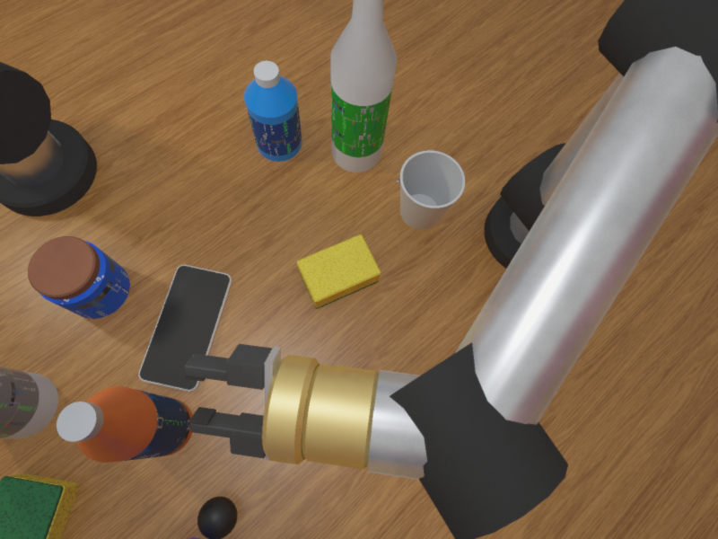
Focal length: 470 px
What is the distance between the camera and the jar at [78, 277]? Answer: 530 mm.
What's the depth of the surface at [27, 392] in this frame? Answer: 519 mm.
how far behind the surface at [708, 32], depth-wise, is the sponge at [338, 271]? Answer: 307 mm.
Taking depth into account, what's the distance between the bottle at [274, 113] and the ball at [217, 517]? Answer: 477 mm.
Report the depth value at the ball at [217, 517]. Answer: 506 mm.
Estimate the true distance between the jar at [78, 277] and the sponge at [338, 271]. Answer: 299 mm.
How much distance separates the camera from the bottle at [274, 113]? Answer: 604 mm.
